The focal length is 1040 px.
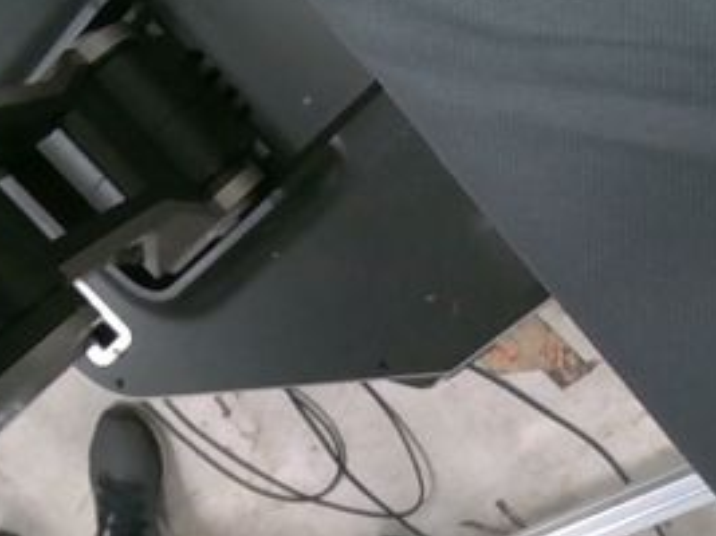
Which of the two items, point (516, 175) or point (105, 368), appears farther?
point (105, 368)

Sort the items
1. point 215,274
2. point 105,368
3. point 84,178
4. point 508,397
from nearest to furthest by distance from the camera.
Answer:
point 84,178, point 215,274, point 105,368, point 508,397

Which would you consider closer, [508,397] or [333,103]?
[333,103]

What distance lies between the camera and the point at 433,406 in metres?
1.33

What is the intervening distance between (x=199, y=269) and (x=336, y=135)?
0.16 meters

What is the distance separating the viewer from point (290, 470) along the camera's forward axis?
1456 millimetres

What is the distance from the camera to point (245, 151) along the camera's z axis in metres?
0.88

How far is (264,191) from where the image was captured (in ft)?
2.90

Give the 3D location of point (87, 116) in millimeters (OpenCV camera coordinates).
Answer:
(-194, -106, 775)

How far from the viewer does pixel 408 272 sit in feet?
2.98

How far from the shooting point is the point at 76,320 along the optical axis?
1.570ft

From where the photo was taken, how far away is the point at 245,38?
0.89 m

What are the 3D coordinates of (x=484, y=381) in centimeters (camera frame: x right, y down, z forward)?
(15.8, 14.4, 129.5)

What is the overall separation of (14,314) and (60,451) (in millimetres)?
1203

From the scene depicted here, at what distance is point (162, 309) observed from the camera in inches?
37.57

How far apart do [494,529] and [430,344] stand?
546 millimetres

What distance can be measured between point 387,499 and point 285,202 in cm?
64.1

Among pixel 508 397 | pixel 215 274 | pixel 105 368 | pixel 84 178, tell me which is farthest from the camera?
pixel 508 397

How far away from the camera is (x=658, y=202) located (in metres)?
0.19

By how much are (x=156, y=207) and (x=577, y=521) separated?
699 mm

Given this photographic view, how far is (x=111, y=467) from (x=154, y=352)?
1.924 ft

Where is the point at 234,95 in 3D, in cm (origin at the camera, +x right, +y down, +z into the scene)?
(-10.2, -14.1, 90.0)

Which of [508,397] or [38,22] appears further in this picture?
[508,397]
